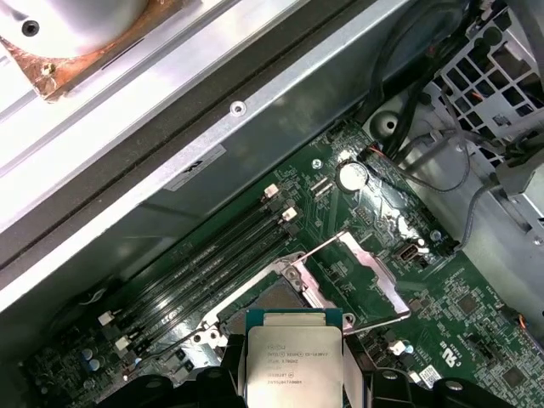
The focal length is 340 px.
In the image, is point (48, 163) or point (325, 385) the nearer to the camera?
point (325, 385)

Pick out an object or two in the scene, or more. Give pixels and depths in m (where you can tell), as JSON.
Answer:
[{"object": "motherboard", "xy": [476, 341], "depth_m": 0.235}, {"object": "cpu cover", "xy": [382, 275]}]

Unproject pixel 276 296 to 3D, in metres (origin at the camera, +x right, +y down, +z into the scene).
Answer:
(0.004, 0.062, 0.239)

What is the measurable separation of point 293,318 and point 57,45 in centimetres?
27.6

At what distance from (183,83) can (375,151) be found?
16.8 cm

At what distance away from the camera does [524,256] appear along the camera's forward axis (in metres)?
0.255

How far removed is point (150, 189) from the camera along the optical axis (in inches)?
3.89

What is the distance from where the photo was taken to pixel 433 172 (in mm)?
262

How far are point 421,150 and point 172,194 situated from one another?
203 millimetres

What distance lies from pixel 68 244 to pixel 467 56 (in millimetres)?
237

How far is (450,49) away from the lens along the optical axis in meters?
0.215

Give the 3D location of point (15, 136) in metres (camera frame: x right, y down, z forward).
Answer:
(-0.216, -0.061, 0.281)

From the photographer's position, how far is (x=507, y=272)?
0.254 meters

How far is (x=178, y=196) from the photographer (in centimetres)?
16.1

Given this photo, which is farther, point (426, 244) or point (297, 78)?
point (426, 244)

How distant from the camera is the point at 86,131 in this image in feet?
0.921

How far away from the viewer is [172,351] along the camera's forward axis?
240 mm

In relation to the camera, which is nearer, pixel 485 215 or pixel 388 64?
pixel 388 64
